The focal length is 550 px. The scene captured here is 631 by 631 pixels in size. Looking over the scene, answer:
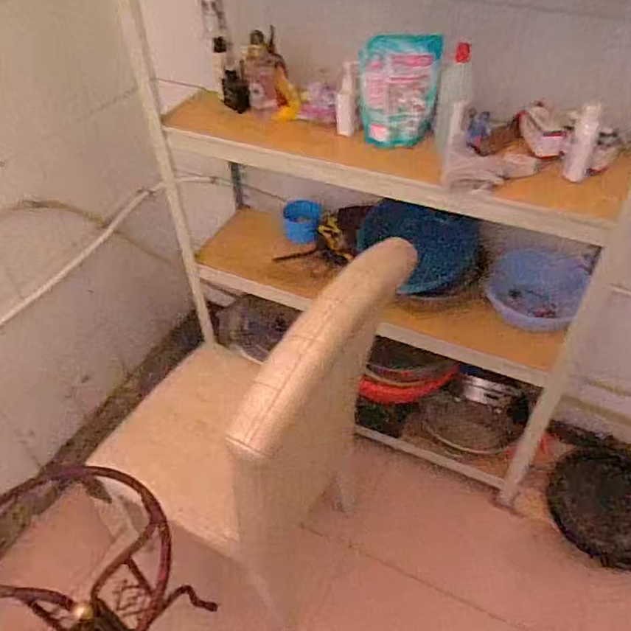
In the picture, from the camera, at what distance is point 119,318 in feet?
5.607

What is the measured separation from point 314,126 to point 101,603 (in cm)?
100.9

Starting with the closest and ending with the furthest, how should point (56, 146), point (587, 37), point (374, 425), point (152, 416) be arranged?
point (587, 37)
point (152, 416)
point (56, 146)
point (374, 425)

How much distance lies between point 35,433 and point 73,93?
929 mm

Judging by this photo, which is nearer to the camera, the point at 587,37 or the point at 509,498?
the point at 587,37

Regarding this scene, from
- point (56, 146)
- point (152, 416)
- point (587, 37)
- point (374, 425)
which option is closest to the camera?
point (587, 37)

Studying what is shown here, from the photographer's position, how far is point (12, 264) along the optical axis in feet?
4.561

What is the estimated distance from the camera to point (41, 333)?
150.9 centimetres

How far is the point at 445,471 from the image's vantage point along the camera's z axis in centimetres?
157.3

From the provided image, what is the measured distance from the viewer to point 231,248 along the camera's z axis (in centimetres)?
158.6

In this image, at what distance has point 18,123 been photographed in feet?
4.204

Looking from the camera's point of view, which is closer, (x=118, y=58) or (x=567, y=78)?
(x=567, y=78)

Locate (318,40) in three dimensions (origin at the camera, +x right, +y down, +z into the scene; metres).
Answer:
(0.006, -0.603, 1.195)

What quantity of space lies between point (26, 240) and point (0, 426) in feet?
1.645

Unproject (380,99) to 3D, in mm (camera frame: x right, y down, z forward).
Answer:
(121, -407, 1028)

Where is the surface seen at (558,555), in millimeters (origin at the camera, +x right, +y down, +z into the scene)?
(648, 640, 1456)

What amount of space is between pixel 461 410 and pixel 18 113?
53.11 inches

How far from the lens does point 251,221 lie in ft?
5.160

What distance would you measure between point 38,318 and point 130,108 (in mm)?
633

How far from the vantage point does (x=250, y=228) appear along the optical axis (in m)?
1.571

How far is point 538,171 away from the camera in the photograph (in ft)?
3.322

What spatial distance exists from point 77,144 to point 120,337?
599mm
